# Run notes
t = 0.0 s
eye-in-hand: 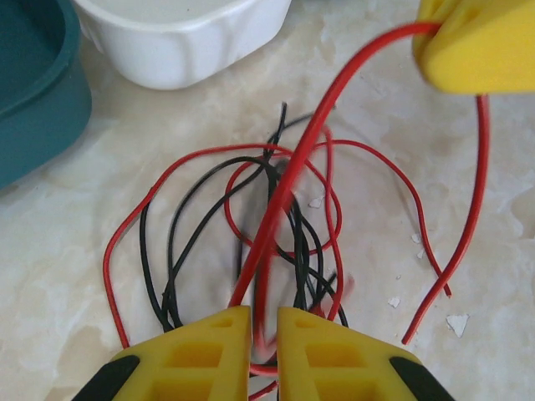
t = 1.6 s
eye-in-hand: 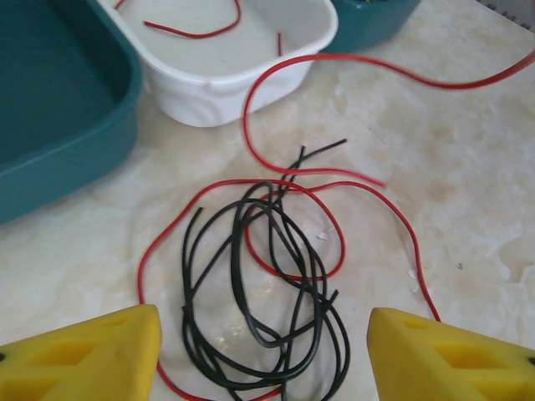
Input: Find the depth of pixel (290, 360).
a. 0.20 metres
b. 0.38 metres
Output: a
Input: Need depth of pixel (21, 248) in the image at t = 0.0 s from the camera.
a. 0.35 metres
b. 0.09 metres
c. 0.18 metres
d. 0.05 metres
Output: c
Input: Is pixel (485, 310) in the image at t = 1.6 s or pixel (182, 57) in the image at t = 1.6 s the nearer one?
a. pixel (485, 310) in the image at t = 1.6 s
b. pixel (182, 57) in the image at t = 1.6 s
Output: a
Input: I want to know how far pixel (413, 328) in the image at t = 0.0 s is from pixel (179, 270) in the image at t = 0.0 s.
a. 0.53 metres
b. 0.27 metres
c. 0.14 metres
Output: c
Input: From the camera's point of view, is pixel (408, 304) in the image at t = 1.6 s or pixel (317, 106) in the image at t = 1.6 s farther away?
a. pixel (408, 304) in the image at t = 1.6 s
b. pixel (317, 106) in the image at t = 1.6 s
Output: b
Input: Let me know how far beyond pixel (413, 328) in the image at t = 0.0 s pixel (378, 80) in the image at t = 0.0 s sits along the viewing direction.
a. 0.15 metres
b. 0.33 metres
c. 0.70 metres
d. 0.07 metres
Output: d
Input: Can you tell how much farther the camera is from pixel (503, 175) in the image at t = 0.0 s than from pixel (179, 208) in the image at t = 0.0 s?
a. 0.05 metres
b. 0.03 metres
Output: a
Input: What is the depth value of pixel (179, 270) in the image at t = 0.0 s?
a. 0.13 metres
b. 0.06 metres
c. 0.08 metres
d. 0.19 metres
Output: d
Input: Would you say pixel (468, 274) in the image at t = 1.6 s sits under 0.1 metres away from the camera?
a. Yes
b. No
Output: b
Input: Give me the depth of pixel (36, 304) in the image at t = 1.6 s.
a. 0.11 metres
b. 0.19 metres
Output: b
